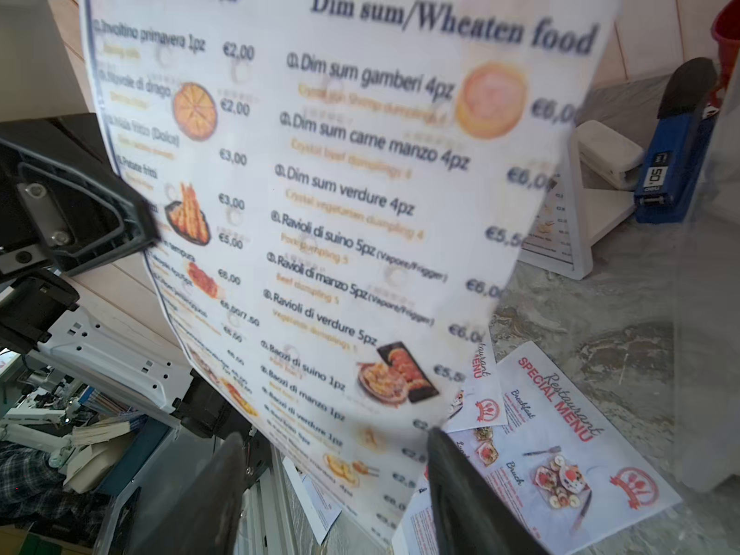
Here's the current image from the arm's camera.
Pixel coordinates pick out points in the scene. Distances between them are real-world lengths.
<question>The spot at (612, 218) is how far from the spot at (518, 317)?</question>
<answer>13.0 cm</answer>
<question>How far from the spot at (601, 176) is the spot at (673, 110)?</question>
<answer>7.5 cm</answer>
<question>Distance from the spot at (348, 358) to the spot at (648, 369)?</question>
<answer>27.7 cm</answer>
